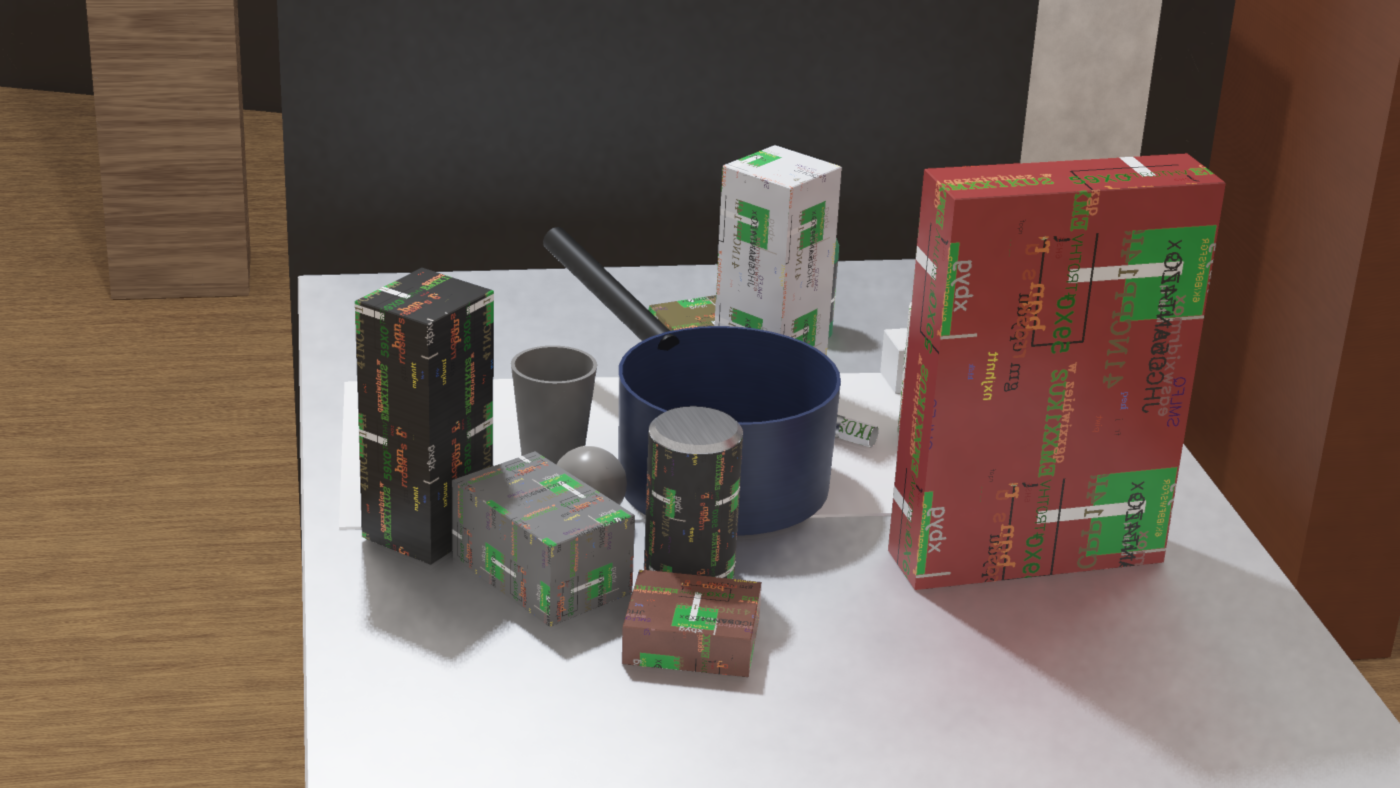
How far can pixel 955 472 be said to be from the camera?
1534 mm

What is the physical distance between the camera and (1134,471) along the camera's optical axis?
1.576 metres

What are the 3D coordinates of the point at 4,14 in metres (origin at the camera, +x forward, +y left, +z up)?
(4.725, 1.511, 0.824)

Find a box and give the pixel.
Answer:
[422, 406]

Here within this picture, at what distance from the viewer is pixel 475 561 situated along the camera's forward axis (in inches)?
61.42

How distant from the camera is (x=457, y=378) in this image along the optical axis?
5.022 ft

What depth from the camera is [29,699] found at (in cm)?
275.0

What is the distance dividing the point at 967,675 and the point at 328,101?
928 mm

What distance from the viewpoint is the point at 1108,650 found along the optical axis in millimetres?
1512

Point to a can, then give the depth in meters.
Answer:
(693, 492), 1.509 meters

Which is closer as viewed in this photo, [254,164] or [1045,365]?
[1045,365]

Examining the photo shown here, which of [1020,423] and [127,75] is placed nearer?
[1020,423]

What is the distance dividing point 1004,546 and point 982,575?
27mm

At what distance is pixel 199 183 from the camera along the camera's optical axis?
3757 millimetres

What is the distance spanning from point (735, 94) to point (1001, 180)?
0.705 m

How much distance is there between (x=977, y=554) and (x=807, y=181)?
0.343 metres

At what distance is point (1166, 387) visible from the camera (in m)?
1.550

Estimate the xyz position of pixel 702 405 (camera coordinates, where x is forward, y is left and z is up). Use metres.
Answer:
(1.756, -0.002, -0.009)

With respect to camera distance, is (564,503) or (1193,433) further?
(1193,433)
